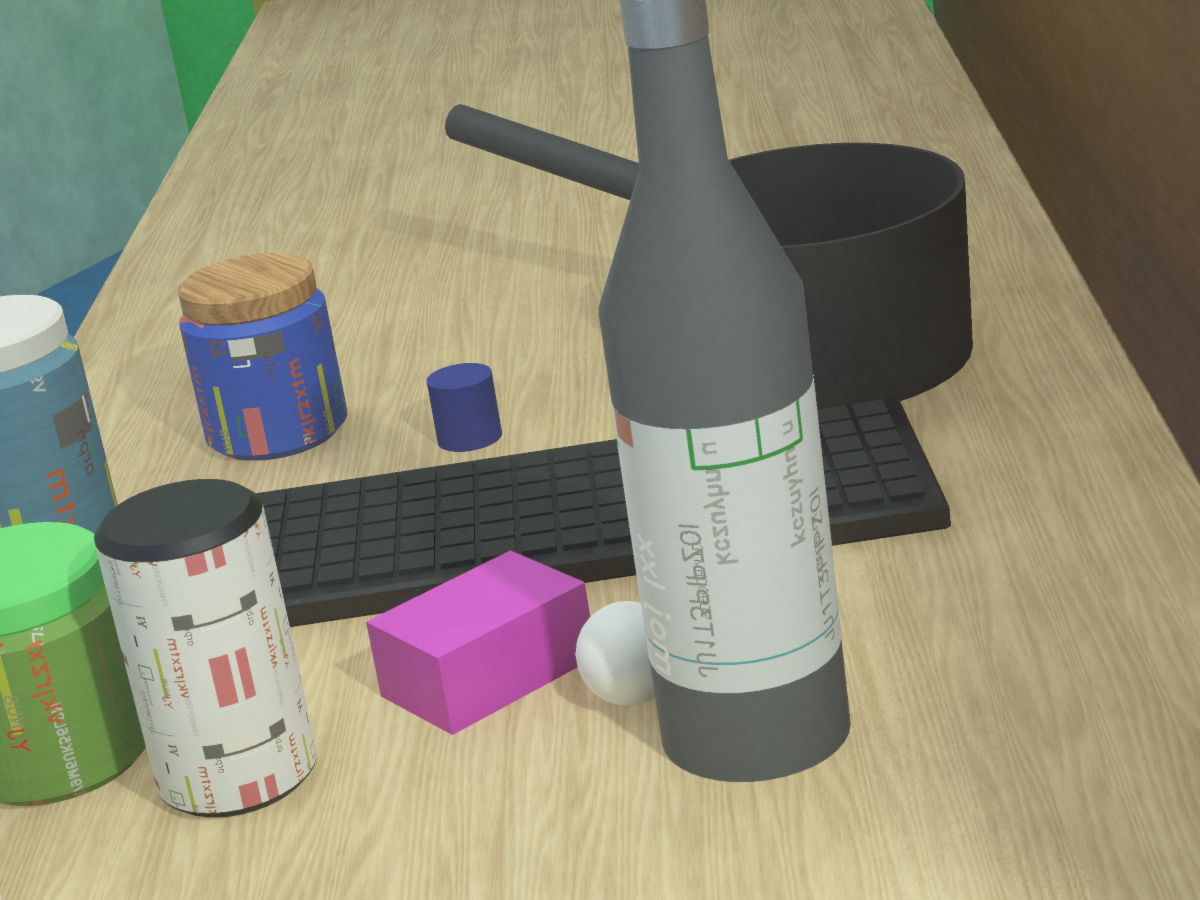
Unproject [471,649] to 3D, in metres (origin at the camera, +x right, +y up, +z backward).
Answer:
(-0.053, -0.082, -0.946)

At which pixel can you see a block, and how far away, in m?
(479,641), 0.948 m

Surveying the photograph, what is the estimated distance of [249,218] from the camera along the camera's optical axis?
1649 millimetres

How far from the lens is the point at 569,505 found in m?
1.097

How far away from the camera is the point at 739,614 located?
85.7cm

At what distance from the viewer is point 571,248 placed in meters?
1.492

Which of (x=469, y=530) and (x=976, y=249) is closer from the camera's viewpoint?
(x=469, y=530)

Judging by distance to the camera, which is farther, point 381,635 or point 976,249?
point 976,249

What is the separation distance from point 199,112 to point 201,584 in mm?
4070

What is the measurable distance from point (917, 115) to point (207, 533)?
2.986 feet

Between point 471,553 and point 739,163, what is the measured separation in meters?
0.345

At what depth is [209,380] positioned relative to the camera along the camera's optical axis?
4.019 feet

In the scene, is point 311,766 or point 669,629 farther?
point 311,766

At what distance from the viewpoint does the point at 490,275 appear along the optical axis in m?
1.465

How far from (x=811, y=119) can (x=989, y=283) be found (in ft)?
1.258

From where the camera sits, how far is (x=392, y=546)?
3.553 ft

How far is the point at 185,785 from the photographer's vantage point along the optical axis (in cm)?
91.0

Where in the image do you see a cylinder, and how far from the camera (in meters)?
(464, 407), 1.205 meters

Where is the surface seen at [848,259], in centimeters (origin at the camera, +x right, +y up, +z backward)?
(12.5, 9.6, -115.6)
